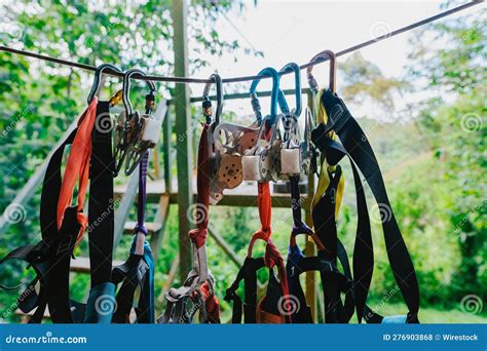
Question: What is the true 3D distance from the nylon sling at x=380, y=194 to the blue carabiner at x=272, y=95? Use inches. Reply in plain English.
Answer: The vector from the nylon sling at x=380, y=194 to the blue carabiner at x=272, y=95 has a length of 10.5 inches.

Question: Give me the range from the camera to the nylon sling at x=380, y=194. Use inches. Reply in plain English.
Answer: Relative to the camera, the nylon sling at x=380, y=194 sits at a depth of 44.2 inches.

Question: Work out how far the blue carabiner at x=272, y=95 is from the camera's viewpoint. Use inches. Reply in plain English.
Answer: Seen from the camera, the blue carabiner at x=272, y=95 lies at a depth of 45.0 inches.

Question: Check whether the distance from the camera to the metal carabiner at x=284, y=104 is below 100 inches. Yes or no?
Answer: Yes.

